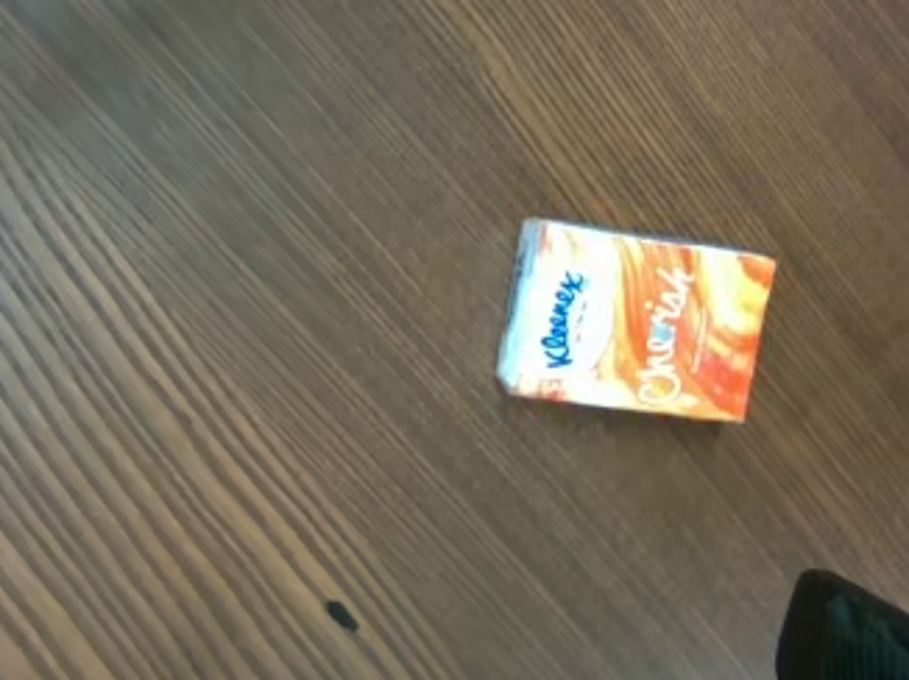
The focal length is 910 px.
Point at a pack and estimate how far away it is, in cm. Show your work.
Location: (639, 321)
Opposite edges: (512, 304), (760, 344)
Apparent size = √((760 - 512)² + (344 - 304)²) = 251 px
Actual size ≈ 7.5 cm
Depth = focal length × actual size / apparent size = 910 × 7.5 / 251 = 27.2 cm
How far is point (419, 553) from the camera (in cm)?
29.4
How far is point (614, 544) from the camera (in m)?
0.300
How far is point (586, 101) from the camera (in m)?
0.292
